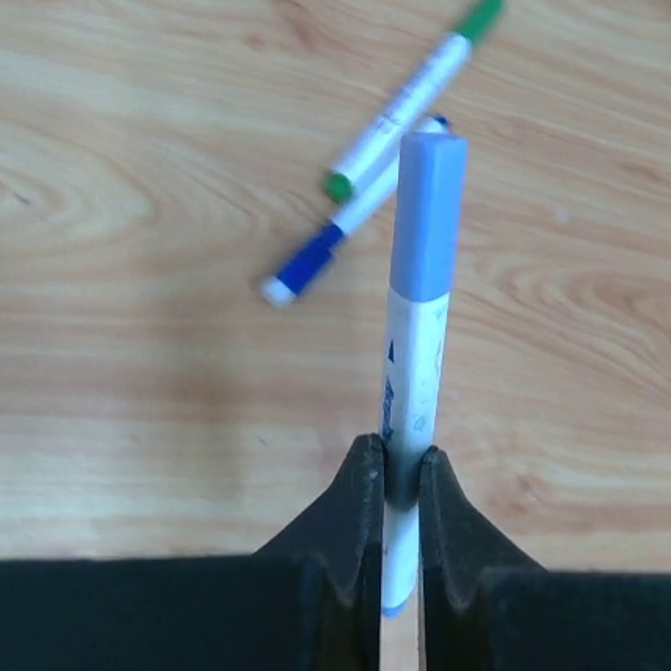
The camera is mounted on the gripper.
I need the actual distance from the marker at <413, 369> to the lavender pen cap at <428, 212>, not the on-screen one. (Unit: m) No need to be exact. Approximately 0.03 m.
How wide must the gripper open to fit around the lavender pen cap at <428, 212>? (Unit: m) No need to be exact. 0.01 m wide.
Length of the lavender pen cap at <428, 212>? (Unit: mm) Around 30 mm, longest side.
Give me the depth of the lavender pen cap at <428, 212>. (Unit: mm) Looks like 109 mm.
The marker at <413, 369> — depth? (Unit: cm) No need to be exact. I'd estimate 13 cm.
